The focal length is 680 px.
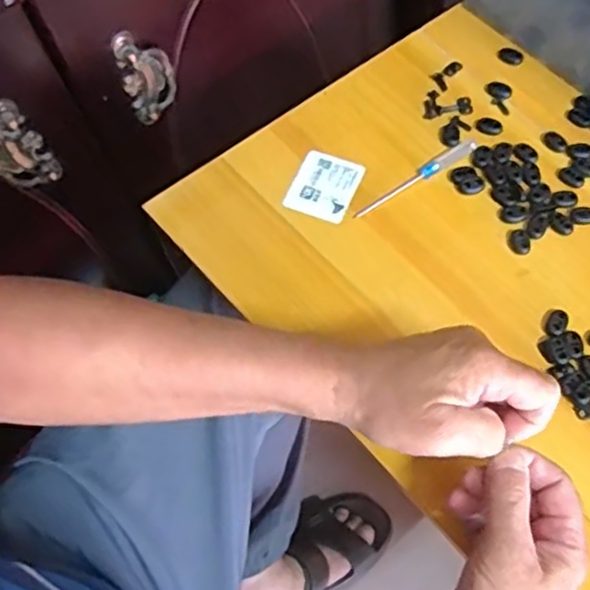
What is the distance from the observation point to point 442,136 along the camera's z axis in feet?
1.885

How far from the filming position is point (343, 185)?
0.559 metres

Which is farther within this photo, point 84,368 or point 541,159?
point 541,159

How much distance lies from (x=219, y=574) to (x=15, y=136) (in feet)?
1.173

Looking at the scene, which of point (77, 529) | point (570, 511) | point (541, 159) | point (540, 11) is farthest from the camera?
point (540, 11)

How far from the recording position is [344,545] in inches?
33.56

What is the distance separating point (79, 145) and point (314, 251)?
0.228 metres

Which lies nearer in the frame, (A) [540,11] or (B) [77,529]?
(B) [77,529]

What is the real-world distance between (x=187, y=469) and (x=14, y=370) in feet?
0.641

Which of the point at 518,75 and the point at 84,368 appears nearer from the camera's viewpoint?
the point at 84,368

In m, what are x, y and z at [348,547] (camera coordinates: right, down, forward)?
(0.071, 0.319, 0.853)

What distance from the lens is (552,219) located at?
1.715ft

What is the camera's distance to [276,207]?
0.552 metres

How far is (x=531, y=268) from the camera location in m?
0.508

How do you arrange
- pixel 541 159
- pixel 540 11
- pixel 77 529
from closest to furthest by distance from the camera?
pixel 77 529 → pixel 541 159 → pixel 540 11

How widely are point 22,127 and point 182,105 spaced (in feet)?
0.477

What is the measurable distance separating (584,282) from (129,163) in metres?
0.413

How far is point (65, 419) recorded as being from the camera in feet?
1.336

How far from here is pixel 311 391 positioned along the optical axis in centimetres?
37.6

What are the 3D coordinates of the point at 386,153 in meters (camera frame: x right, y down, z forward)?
(0.078, -0.118, 0.569)

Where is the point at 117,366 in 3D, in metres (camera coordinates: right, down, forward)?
(-0.090, 0.038, 0.380)

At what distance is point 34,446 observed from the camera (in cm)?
54.8

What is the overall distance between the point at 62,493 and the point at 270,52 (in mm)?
419
